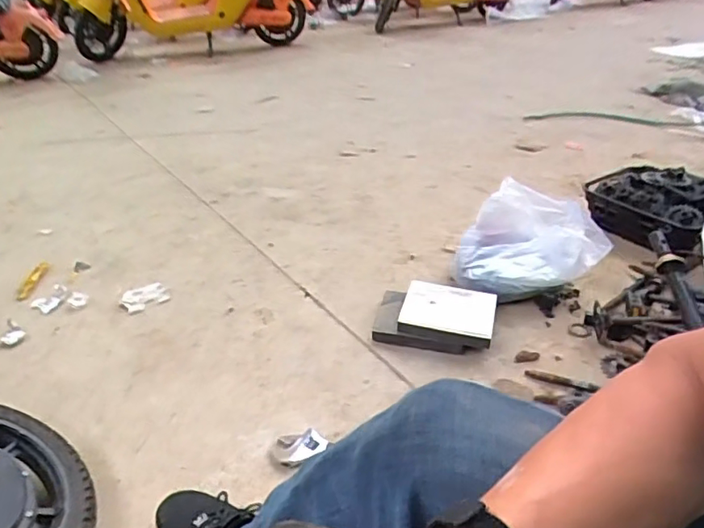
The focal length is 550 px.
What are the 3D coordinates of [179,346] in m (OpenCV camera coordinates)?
(-0.362, 0.174, 1.150)

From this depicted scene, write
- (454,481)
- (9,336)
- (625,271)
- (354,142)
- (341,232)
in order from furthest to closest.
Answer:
(354,142) → (341,232) → (625,271) → (9,336) → (454,481)

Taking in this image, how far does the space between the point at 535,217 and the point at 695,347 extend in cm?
99.8

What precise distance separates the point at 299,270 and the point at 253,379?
1.252 feet

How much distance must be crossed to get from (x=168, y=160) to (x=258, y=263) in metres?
0.894

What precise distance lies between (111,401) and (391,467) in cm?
75.3

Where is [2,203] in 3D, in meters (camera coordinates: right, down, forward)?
(-1.073, -0.187, 1.683)

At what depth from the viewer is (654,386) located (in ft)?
1.056

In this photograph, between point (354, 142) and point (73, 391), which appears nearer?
point (73, 391)

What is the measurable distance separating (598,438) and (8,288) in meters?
1.390

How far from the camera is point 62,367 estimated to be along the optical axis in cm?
107.3

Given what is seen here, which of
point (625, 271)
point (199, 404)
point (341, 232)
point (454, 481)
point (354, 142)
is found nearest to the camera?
point (454, 481)

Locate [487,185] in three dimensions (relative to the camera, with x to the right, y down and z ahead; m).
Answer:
(0.461, -0.269, 1.868)

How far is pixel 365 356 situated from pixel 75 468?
21.01 inches

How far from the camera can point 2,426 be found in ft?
2.697

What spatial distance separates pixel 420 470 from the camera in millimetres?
390

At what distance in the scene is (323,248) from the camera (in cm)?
144.6

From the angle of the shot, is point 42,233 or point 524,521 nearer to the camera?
point 524,521

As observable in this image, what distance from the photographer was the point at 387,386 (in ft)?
3.288

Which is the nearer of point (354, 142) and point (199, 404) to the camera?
point (199, 404)

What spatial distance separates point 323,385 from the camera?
101.7 cm

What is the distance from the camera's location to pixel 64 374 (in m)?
1.057

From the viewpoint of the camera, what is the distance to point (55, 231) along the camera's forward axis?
1.612 m
